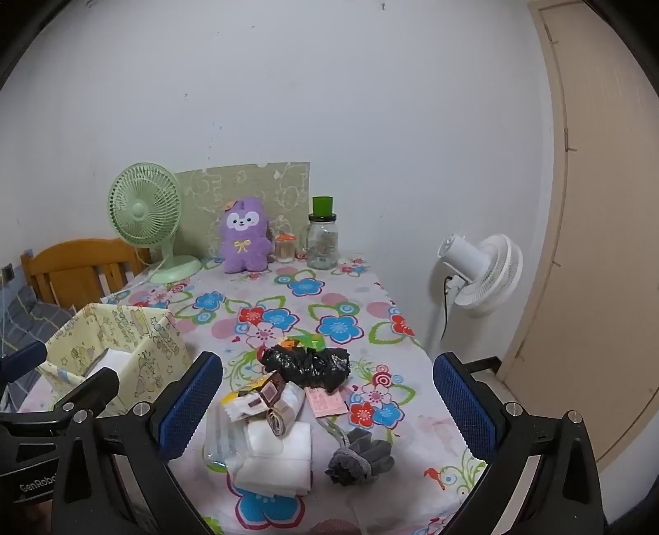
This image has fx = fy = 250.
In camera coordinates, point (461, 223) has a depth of 806 mm.
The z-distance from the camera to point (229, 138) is 615 mm.
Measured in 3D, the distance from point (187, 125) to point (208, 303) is 552 mm.
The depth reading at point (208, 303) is 493 mm.
